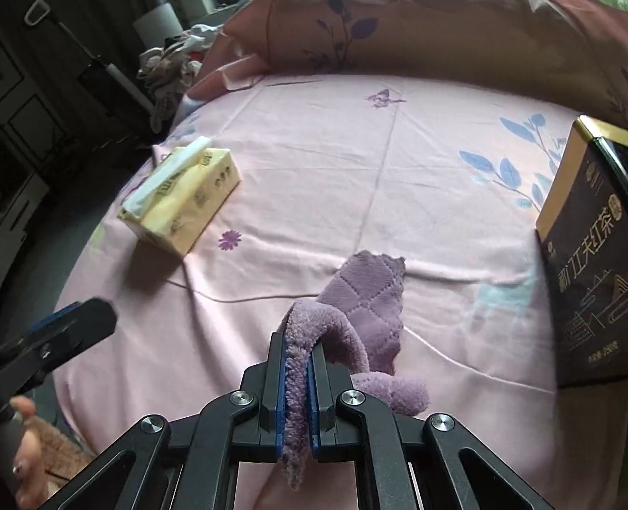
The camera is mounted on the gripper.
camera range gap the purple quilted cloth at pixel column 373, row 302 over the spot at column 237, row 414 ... 12 cm.
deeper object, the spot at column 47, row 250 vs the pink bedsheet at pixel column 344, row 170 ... The spot at column 47, row 250.
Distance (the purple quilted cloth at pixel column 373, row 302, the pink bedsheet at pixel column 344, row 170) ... 16 cm.
